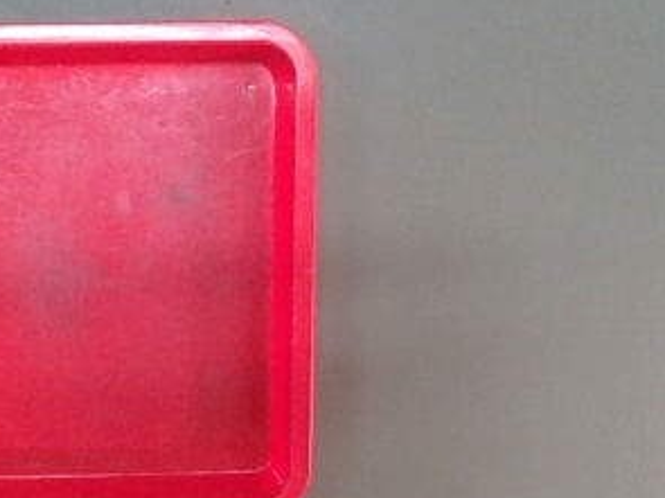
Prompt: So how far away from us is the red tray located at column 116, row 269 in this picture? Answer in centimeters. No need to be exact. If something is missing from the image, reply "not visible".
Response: roughly 58 cm

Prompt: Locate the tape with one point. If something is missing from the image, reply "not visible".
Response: not visible

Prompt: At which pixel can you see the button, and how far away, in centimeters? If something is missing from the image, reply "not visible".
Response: not visible

